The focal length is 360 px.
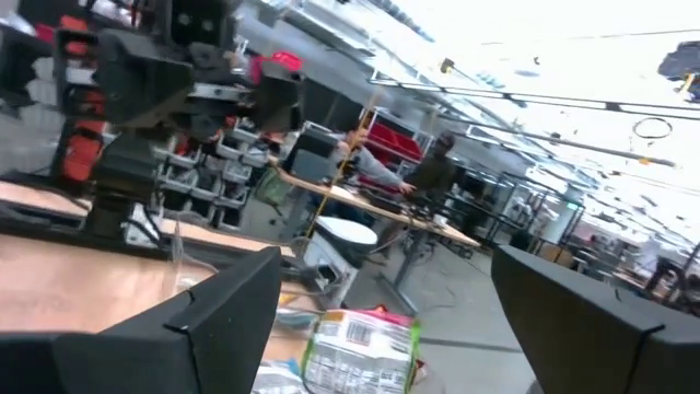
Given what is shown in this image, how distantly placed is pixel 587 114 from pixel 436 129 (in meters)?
1.872

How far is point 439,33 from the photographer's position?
446.8cm

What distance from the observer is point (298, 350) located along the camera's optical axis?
0.516m

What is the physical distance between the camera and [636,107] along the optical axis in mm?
4013

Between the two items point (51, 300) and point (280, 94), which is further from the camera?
point (51, 300)

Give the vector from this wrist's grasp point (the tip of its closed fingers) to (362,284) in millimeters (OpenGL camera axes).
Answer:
(82, -731, -2980)

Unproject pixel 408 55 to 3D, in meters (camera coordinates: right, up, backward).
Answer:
(0.757, 1.913, -4.719)

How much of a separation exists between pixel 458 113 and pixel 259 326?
531.0 centimetres

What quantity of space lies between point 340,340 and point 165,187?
1.922 m

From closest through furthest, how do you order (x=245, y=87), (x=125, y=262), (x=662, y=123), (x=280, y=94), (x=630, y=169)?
(x=280, y=94) → (x=245, y=87) → (x=125, y=262) → (x=662, y=123) → (x=630, y=169)

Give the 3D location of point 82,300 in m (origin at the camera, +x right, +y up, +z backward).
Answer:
(-0.333, -0.126, -0.432)

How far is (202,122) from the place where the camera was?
0.290 meters

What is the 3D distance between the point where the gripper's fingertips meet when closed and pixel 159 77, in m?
0.187

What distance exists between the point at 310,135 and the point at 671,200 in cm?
451.6

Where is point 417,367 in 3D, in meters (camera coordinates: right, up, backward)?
(0.075, -0.195, -0.407)

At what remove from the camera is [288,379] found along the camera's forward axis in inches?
15.00

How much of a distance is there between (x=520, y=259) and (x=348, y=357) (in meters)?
0.362

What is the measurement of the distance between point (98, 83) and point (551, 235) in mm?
5414

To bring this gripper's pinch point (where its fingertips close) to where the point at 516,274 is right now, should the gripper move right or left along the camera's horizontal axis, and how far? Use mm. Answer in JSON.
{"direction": "right", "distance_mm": 33}

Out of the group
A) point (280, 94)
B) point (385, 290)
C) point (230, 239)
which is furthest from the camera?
point (385, 290)

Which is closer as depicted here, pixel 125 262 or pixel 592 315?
pixel 592 315

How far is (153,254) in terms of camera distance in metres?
0.581

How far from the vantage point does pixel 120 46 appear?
0.222m

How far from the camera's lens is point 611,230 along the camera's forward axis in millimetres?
4413

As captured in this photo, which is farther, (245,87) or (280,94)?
(245,87)

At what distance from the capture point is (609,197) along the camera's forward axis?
14.822 ft

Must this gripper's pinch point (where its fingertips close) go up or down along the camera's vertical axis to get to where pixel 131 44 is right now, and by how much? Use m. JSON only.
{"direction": "up", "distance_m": 0.117}
